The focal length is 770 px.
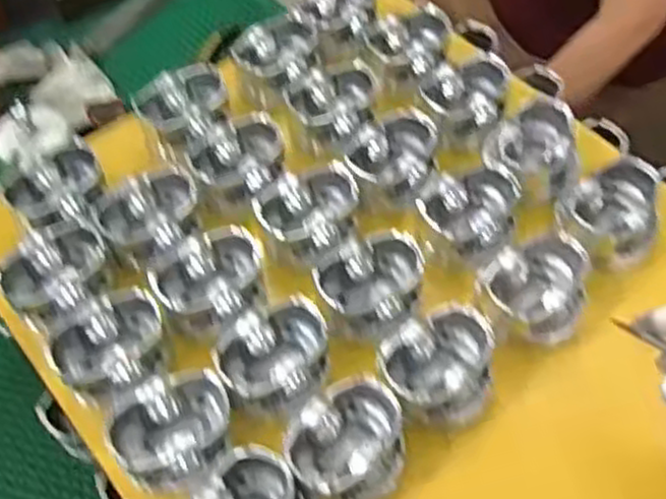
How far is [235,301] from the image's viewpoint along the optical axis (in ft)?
1.886

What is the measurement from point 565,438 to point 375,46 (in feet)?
1.258

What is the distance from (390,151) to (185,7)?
510mm

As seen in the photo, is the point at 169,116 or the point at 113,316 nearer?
the point at 113,316

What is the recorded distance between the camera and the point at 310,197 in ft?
2.050

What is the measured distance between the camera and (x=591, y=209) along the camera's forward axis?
612 mm

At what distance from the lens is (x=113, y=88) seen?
951 mm

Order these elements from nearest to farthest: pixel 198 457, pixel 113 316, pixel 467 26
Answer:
pixel 198 457 < pixel 113 316 < pixel 467 26

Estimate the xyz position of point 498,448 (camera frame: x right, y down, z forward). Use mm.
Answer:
(117, 141, 542)

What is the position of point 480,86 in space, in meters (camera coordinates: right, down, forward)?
(0.132, -0.146, 0.689)

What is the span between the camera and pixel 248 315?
552 mm

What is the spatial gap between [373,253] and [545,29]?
1.979 feet

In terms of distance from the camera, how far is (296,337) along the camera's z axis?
56.9 cm

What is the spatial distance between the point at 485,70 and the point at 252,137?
21.6cm

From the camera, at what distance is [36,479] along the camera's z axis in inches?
27.62

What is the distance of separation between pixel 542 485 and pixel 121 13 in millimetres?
809

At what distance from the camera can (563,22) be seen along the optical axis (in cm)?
99.1

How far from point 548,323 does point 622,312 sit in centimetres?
8.3

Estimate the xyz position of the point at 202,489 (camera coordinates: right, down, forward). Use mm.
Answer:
(-82, 150, 482)

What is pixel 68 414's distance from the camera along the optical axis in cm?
56.2

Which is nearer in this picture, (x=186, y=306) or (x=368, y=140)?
(x=186, y=306)

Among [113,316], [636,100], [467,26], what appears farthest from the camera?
[636,100]
